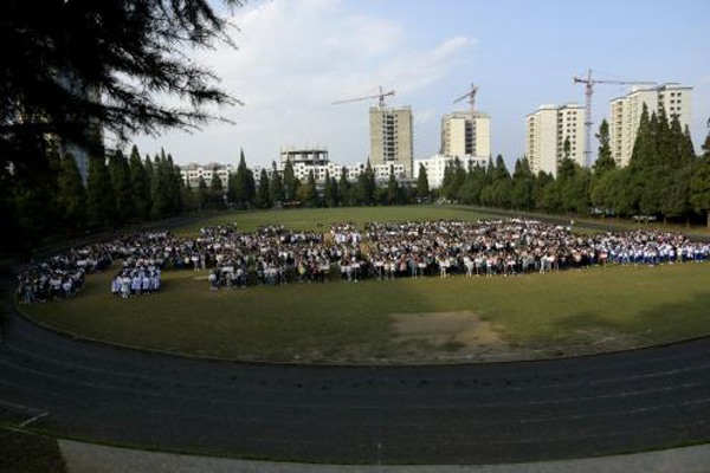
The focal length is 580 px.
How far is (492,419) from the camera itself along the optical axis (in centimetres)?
1132

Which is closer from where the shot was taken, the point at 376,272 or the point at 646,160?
the point at 376,272

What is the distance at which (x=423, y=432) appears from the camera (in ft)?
35.3

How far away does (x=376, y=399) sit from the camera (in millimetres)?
12578

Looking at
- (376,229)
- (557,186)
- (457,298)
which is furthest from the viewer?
(557,186)

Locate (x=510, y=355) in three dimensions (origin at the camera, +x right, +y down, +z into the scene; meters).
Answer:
(4.22, 3.23, 15.62)

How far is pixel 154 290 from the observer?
91.2 feet

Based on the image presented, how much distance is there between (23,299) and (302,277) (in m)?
12.8

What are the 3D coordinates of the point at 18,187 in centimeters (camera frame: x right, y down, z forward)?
(-308, -45, 527)

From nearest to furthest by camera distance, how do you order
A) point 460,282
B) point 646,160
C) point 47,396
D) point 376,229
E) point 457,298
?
point 47,396 < point 457,298 < point 460,282 < point 376,229 < point 646,160

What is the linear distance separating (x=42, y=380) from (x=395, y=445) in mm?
9351

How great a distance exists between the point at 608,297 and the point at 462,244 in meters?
15.1

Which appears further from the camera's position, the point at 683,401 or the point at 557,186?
the point at 557,186

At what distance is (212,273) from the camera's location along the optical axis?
28578 millimetres

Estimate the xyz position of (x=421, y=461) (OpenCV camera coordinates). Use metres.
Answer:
(1.10, 3.70, 9.45)

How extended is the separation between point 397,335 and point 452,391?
5.34 m

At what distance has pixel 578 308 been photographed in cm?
2150

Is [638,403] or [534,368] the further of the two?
[534,368]

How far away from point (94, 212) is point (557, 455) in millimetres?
55656

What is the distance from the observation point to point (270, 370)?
48.6 ft

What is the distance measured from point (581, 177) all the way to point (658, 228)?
57.4 ft

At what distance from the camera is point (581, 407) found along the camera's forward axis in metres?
11.8

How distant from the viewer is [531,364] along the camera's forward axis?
14828 mm
